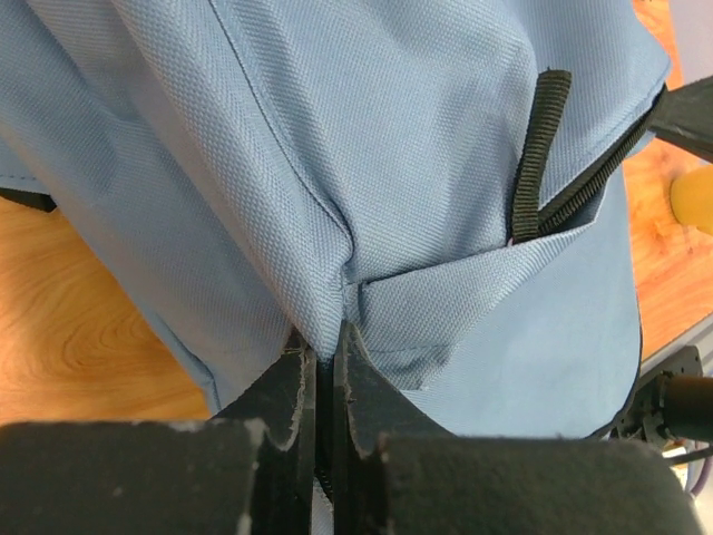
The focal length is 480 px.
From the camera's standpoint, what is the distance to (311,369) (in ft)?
0.336

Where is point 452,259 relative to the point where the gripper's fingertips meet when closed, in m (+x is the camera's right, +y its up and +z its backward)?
(0.040, 0.021, -0.003)

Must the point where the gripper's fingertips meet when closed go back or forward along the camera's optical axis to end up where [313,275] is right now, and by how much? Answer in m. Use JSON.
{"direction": "back", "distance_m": 0.031}

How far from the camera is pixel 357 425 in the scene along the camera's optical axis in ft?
0.237

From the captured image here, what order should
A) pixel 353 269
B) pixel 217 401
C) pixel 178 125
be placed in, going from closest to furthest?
pixel 178 125 < pixel 353 269 < pixel 217 401

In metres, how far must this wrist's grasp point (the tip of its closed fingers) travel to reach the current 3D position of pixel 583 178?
0.099

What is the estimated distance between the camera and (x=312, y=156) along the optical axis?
5.05 inches

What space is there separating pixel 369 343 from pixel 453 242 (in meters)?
0.042

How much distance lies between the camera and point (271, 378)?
0.095 metres

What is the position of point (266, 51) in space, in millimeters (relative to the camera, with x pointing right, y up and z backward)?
(-23, 55, -121)

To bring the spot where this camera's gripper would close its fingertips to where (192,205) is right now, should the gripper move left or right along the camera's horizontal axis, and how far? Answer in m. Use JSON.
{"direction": "left", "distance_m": 0.038}

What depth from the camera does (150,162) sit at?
136 mm

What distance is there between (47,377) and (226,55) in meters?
0.165

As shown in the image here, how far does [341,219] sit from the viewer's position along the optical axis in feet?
0.437

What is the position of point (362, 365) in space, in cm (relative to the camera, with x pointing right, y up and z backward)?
(0.1, -2.1, -10.4)

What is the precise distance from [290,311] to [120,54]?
0.248 ft

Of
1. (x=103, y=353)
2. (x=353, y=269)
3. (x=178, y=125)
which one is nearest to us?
(x=178, y=125)

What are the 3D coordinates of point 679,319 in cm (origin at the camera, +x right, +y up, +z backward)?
(37.0, -6.0, -57.0)

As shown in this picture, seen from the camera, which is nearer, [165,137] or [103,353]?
[165,137]

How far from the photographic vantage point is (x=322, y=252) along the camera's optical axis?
0.126m

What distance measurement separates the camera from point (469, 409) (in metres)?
0.184

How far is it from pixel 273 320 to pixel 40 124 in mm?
88

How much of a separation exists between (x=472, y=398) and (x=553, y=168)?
87 millimetres

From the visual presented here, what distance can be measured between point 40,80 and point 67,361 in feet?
0.410

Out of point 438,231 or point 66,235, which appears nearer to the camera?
point 438,231

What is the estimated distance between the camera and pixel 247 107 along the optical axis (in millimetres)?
112

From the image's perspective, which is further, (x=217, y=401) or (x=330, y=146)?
(x=217, y=401)
